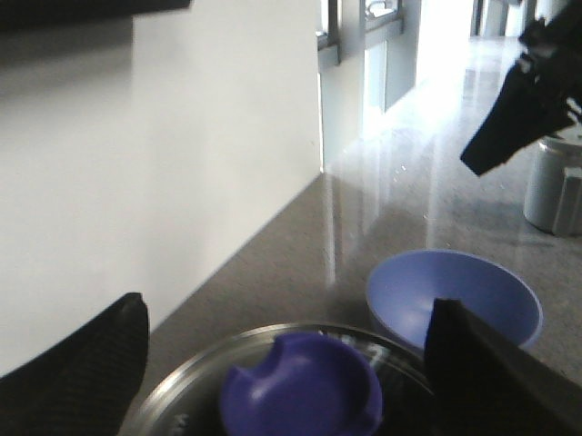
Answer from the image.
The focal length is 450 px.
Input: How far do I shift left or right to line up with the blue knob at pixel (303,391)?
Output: right: 0.6 centimeters
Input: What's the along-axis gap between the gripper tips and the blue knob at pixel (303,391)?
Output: roughly 4.2 centimeters
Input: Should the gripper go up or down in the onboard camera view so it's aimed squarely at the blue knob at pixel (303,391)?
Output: down
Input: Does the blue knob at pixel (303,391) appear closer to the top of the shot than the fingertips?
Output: no
